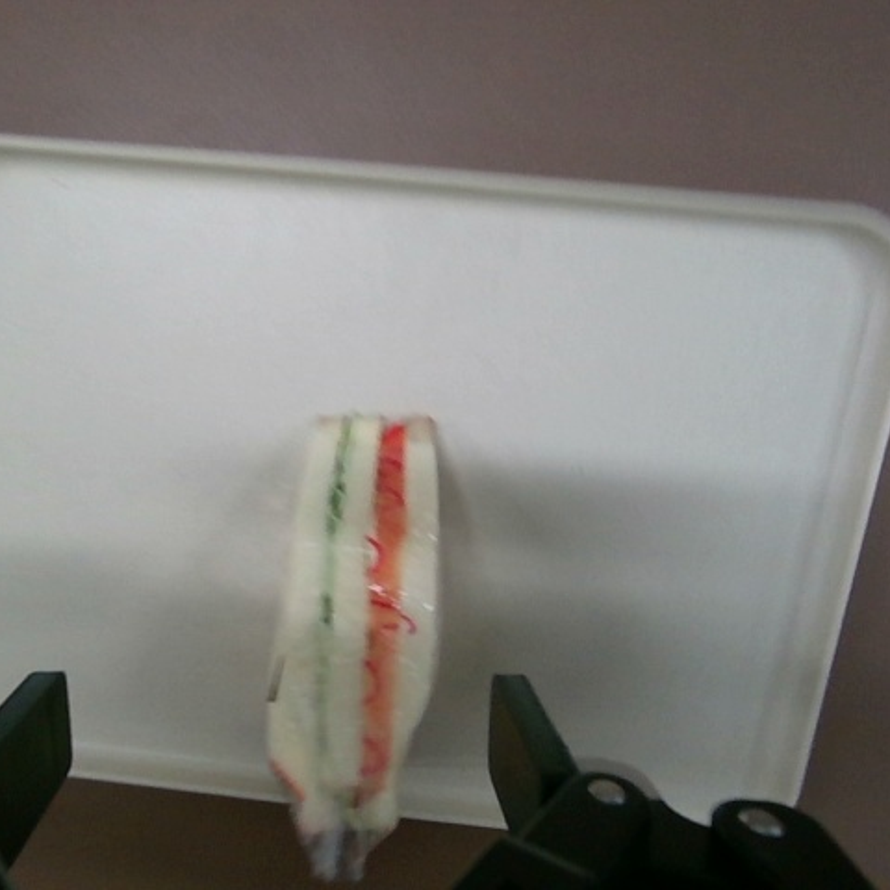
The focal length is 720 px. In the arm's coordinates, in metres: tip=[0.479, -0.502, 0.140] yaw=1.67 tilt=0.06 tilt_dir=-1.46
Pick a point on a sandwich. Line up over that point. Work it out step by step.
Sandwich: pixel (358, 633)
Spot straight below the gripper: (315, 572)
Gap right in the image ≈ 0.014 m
Gap up in the image ≈ -0.019 m
Image right, in the arm's axes = (cos(yaw), sin(yaw)) = (cos(1.67), sin(1.67)) = (-0.099, 0.995)
Image up, in the arm's axes = (-sin(yaw), cos(yaw)) = (-0.995, -0.099)
Move = gap right × image right + gap up × image up = 0.014 × (-0.099, 0.995) + (-0.019) × (-0.995, -0.099) = (0.018, 0.016) m
New position = tip + move = (0.479, -0.502) + (0.018, 0.016) = (0.497, -0.486) m
Distance to move = √(0.018² + 0.016²) = 0.024 m
Lined up already (within 0.02 m)? 0.024 ≥ 0.02, so no
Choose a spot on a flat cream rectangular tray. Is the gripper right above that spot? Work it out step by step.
Flat cream rectangular tray: pixel (110, 336)
Spot straight below the gripper: (315, 572)
Gap right in the image ≈ -0.087 m
Gap up in the image ≈ 0.079 m
Image right, in the arm's axes = (cos(yaw), sin(yaw)) = (cos(1.67), sin(1.67)) = (-0.099, 0.995)
Image up, in the arm's axes = (-sin(yaw), cos(yaw)) = (-0.995, -0.099)
Move = gap right × image right + gap up × image up = -0.087 × (-0.099, 0.995) + 0.079 × (-0.995, -0.099) = (-0.070, -0.094) m
New position = tip + move = (0.479, -0.502) + (-0.070, -0.094) = (0.409, -0.596) m
Distance to move = √((-0.070)² + (-0.094)²) = 0.117 m
Lined up (within 0.02 m)? 0.117 ≥ 0.02, so no
